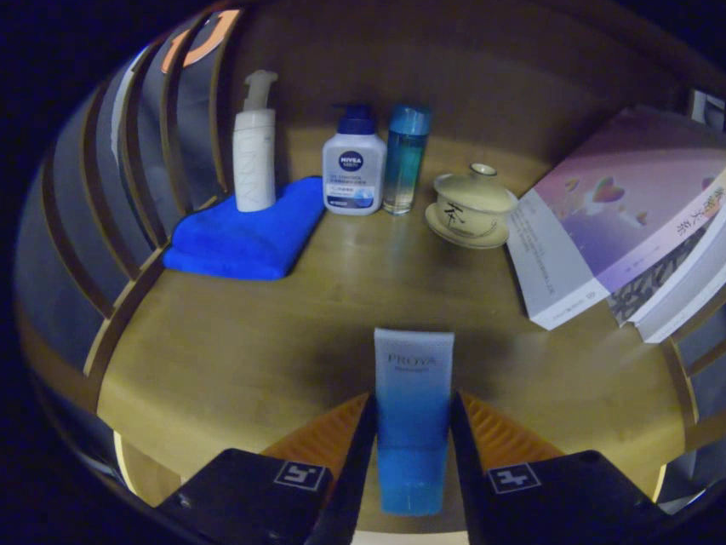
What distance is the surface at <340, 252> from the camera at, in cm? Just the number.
24.1
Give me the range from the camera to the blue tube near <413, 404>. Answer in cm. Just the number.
11.4
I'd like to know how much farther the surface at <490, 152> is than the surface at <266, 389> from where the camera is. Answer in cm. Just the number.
8.6
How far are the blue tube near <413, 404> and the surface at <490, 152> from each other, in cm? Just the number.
26.7
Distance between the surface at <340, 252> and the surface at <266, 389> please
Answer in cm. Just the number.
14.4
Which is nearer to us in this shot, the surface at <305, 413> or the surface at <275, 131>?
surface at <305, 413>
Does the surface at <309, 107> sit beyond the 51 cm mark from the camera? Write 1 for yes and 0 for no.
0
